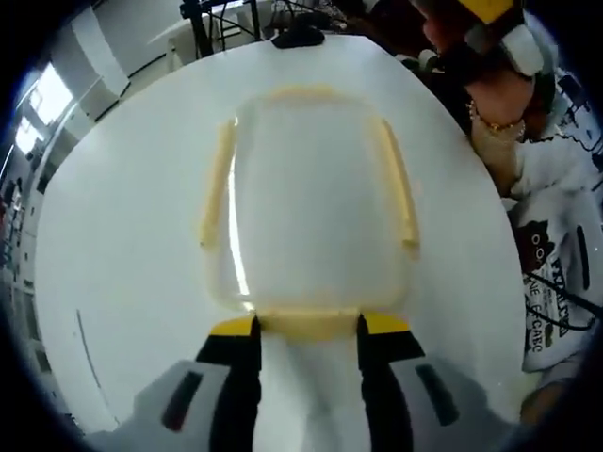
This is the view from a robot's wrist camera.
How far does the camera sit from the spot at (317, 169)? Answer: 0.153 meters
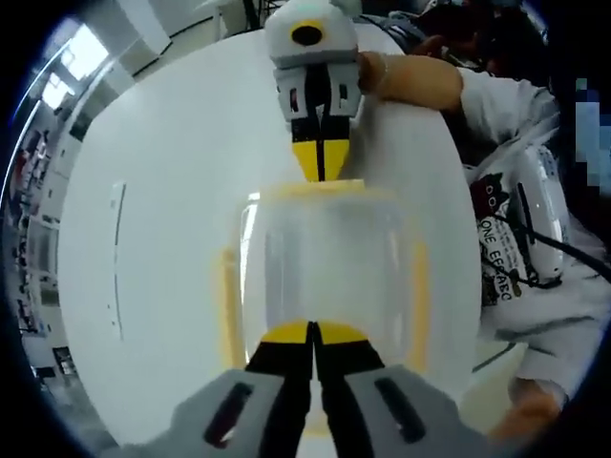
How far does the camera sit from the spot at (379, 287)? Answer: 0.193 meters
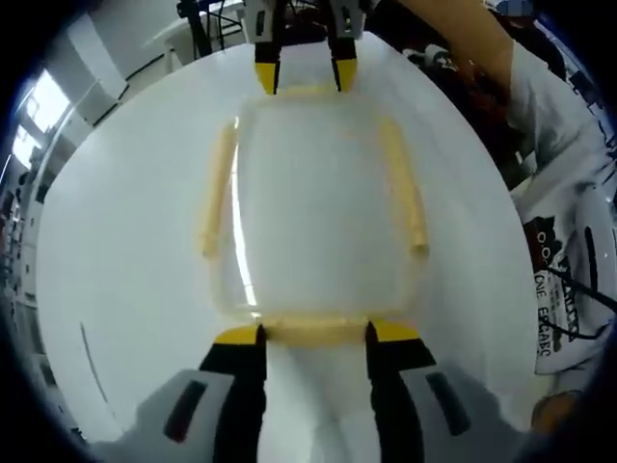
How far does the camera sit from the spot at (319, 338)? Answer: 0.116 meters
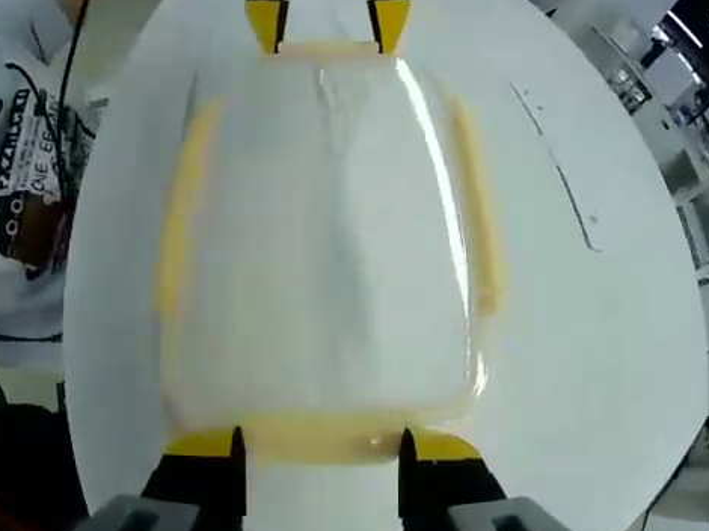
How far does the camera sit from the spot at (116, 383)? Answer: 0.178 meters
